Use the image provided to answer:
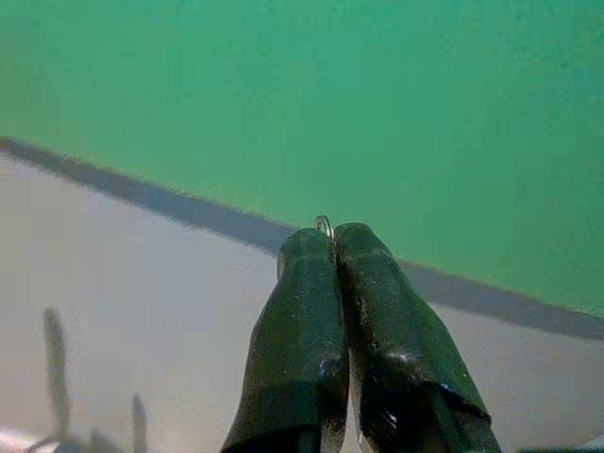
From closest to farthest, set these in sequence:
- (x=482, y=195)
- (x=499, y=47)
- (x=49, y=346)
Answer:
1. (x=499, y=47)
2. (x=482, y=195)
3. (x=49, y=346)

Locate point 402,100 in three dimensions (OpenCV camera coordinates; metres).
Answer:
(0.047, -0.057, 0.179)

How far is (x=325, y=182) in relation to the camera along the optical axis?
0.210 meters

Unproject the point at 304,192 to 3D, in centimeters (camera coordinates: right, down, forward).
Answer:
(0.1, -1.7, 21.5)

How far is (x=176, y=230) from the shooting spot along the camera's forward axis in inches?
10.06

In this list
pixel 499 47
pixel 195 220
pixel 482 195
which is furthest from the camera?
pixel 195 220

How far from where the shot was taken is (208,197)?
230 millimetres

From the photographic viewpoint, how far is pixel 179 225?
252 millimetres

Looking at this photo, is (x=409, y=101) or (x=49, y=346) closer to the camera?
(x=409, y=101)

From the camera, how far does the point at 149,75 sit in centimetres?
18.8

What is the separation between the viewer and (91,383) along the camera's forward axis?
0.421m

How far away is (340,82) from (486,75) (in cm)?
6.4

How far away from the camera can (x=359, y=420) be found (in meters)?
0.066

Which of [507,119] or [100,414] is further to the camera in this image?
[100,414]

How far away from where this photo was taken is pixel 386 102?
18.0cm

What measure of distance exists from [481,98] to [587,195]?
0.080m

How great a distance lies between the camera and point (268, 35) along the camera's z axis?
0.557 feet

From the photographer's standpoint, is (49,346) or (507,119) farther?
(49,346)

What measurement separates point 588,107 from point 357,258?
159 mm

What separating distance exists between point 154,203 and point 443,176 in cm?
17.3

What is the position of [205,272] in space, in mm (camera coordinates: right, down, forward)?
(-70, 36, 277)

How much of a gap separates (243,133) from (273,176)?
0.093ft

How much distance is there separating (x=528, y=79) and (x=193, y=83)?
6.04 inches
